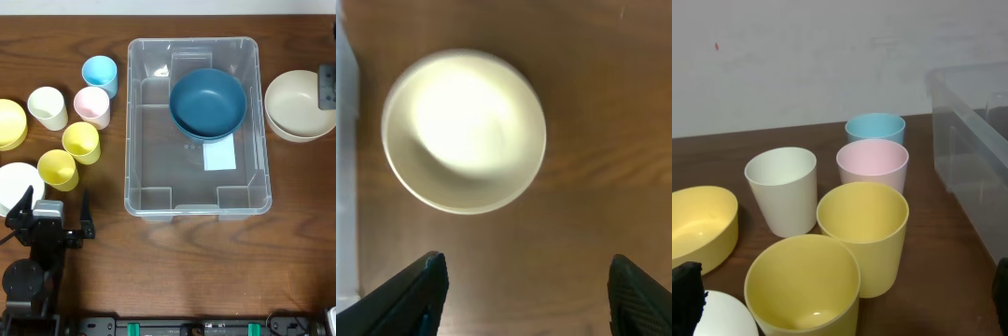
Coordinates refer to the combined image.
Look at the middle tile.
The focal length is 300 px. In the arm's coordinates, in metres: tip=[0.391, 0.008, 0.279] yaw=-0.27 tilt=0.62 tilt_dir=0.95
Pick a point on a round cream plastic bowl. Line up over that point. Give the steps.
Round cream plastic bowl: at (464, 131)
Where the gripper would land: (468, 229)
Gap right in the picture ≈ -0.011 m
Gap up in the picture ≈ 0.122 m
Picture right, in the arm's axes = (cos(yaw), sin(yaw)) = (cos(-0.27), sin(-0.27)) = (0.964, -0.267)
Picture up, in the arm's axes = (-sin(yaw), cos(yaw)) = (0.267, 0.964)
Move = gap right × picture right + gap up × picture up = -0.011 × (0.964, -0.267) + 0.122 × (0.267, 0.964) = (0.022, 0.121) m
New position = tip + move = (0.391, 0.008) + (0.022, 0.121) = (0.413, 0.129) m
Distance to move = √(0.022² + 0.121²) = 0.123 m
Lined up before the move (within 0.02 m)? 0.123 ≥ 0.02, so no
